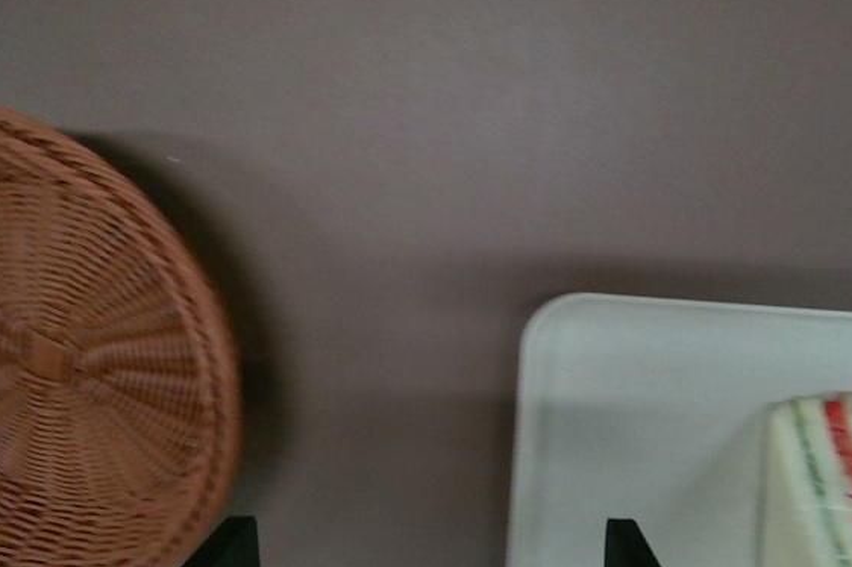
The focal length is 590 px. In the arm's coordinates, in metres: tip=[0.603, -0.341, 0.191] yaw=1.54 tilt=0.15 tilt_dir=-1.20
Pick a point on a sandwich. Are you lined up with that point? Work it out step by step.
Sandwich: pixel (846, 526)
Spot straight below the gripper: (501, 354)
Gap right in the image ≈ 0.172 m
Gap up in the image ≈ -0.067 m
Image right, in the arm's axes = (cos(yaw), sin(yaw)) = (cos(1.54), sin(1.54)) = (0.031, 1.000)
Image up, in the arm's axes = (-sin(yaw), cos(yaw)) = (-1.000, 0.031)
Move = gap right * image right + gap up * image up = 0.172 * (0.031, 1.000) + (-0.067) * (-1.000, 0.031) = (0.072, 0.170) m
Goal = tip + move = (0.603, -0.341) + (0.072, 0.170) = (0.675, -0.171) m
Distance to move = sqrt(0.072^2 + 0.170^2) = 0.185 m
Lined up (within 0.02 m)? 0.185 >= 0.02, so no
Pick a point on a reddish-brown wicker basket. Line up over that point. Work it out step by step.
Reddish-brown wicker basket: pixel (82, 420)
Spot straight below the gripper: (501, 354)
Gap right in the image ≈ -0.275 m
Gap up in the image ≈ -0.048 m
Image right, in the arm's axes = (cos(yaw), sin(yaw)) = (cos(1.54), sin(1.54)) = (0.031, 1.000)
Image up, in the arm's axes = (-sin(yaw), cos(yaw)) = (-1.000, 0.031)
Move = gap right * image right + gap up * image up = -0.275 * (0.031, 1.000) + (-0.048) * (-1.000, 0.031) = (0.039, -0.276) m
Goal = tip + move = (0.603, -0.341) + (0.039, -0.276) = (0.642, -0.617) m
Distance to move = sqrt(0.039^2 + (-0.276)^2) = 0.279 m
Lined up to begin with (within 0.02 m)? 0.279 >= 0.02, so no
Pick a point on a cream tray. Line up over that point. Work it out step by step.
Cream tray: pixel (660, 404)
Spot straight below the gripper: (501, 354)
Gap right in the image ≈ 0.092 m
Gap up in the image ≈ -0.027 m
Image right, in the arm's axes = (cos(yaw), sin(yaw)) = (cos(1.54), sin(1.54)) = (0.031, 1.000)
Image up, in the arm's axes = (-sin(yaw), cos(yaw)) = (-1.000, 0.031)
Move = gap right * image right + gap up * image up = 0.092 * (0.031, 1.000) + (-0.027) * (-1.000, 0.031) = (0.030, 0.091) m
Goal = tip + move = (0.603, -0.341) + (0.030, 0.091) = (0.633, -0.250) m
Distance to move = sqrt(0.030^2 + 0.091^2) = 0.096 m
Lined up to begin with (within 0.02 m)? 0.096 >= 0.02, so no
